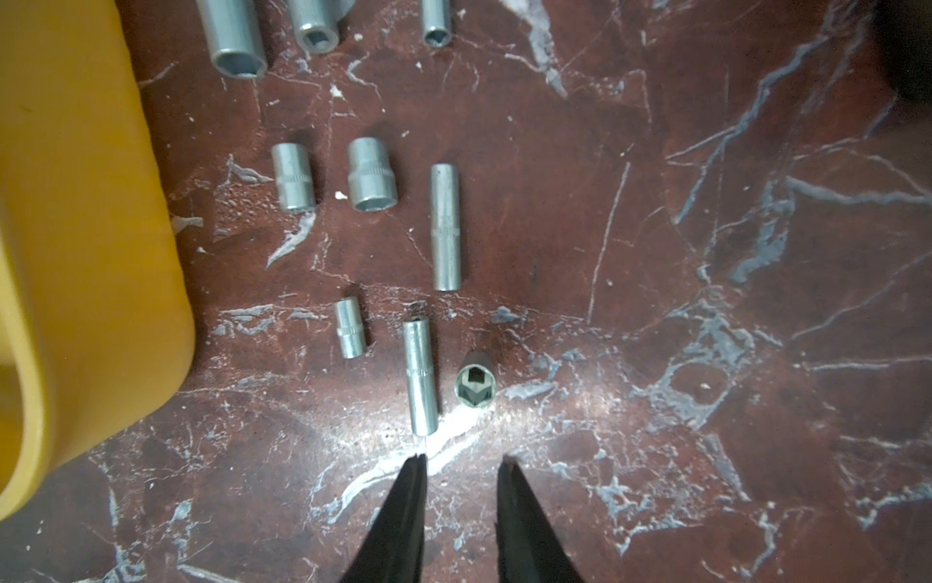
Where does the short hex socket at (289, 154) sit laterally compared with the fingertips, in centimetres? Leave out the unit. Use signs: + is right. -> -7
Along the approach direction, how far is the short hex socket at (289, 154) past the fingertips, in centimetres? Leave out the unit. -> 8
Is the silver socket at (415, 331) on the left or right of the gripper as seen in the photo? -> left
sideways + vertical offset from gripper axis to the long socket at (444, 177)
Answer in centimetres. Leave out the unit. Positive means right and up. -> [-1, 7]
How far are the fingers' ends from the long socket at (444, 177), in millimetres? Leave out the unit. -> 96
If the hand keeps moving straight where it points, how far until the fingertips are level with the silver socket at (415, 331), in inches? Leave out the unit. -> 2
